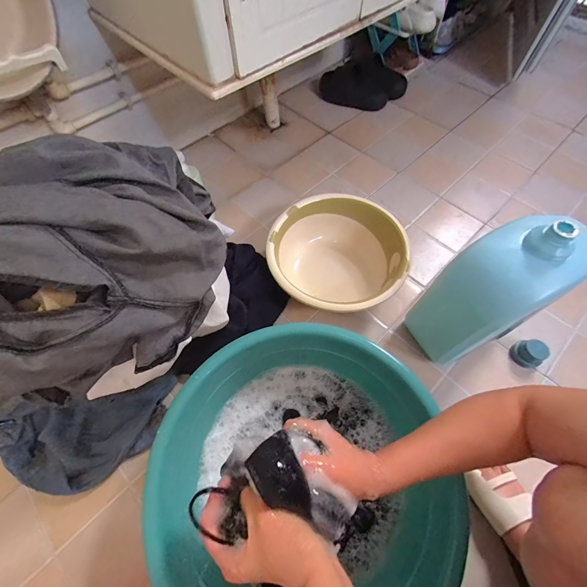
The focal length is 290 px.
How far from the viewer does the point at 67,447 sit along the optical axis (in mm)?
536

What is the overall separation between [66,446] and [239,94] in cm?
109.4

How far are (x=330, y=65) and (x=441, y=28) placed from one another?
18.26 inches

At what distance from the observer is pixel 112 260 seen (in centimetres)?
37.2

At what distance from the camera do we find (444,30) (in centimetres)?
114.8

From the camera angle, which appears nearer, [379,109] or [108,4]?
[108,4]

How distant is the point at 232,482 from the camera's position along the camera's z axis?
29.5 centimetres

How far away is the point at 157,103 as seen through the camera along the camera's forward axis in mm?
877

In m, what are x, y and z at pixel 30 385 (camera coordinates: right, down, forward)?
(-0.297, 0.104, 0.331)

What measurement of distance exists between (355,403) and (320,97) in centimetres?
114.3

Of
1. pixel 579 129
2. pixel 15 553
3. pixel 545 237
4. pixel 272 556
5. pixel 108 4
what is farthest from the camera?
pixel 579 129

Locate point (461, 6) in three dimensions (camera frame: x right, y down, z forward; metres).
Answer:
(0.655, -1.118, 1.137)

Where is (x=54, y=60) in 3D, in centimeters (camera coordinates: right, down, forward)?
(-42.8, -41.7, 52.3)

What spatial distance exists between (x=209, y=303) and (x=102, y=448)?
1.207 ft

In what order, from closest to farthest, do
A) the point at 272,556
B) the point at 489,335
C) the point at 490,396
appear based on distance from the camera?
the point at 272,556 → the point at 490,396 → the point at 489,335

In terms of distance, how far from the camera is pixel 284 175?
1.056m

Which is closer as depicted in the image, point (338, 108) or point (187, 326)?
point (187, 326)

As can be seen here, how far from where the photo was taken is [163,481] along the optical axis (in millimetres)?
412

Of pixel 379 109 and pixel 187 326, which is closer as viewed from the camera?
pixel 187 326

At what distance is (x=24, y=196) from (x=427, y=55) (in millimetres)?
1555

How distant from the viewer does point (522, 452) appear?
314mm

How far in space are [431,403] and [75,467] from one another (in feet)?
2.059

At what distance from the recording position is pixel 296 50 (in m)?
0.560
